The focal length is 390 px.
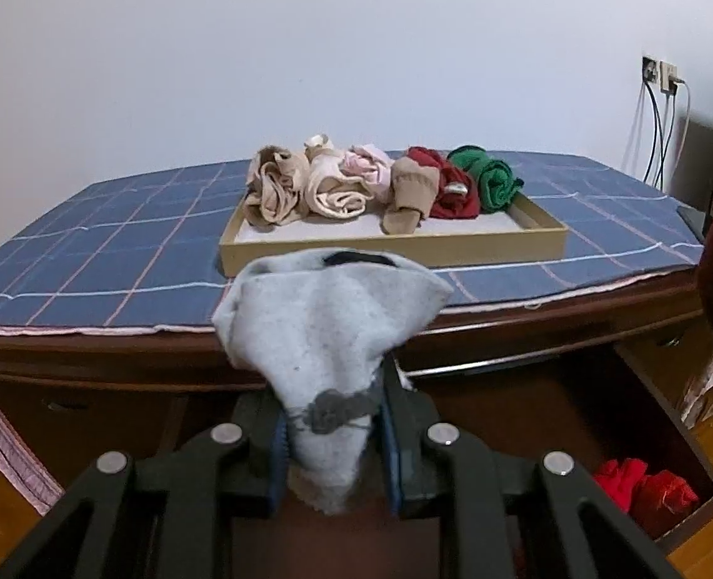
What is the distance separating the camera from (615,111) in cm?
73.2

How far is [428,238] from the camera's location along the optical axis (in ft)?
0.97

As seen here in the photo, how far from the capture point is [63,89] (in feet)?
1.82

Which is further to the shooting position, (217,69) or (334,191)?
(217,69)

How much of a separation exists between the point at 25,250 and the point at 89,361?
308mm

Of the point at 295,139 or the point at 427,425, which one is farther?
the point at 295,139

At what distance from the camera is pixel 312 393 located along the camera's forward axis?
94 mm

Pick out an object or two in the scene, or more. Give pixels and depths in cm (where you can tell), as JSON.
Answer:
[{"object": "grey garment", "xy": [327, 332], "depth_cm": 10.2}, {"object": "tray", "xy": [396, 248]}, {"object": "counter", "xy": [127, 270], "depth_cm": 31.8}]

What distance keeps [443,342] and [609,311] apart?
0.492 feet

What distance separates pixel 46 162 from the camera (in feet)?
2.07

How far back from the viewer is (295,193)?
1.277 ft

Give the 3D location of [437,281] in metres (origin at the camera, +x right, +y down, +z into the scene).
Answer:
(0.025, -0.002, 0.118)

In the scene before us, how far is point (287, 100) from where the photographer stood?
66.2 cm

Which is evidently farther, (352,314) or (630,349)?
(630,349)

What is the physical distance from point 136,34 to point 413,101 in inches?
23.02

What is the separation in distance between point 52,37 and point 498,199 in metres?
0.92

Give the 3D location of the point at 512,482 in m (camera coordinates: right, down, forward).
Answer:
(0.033, 0.042, 0.069)

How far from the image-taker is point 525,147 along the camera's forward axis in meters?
0.77
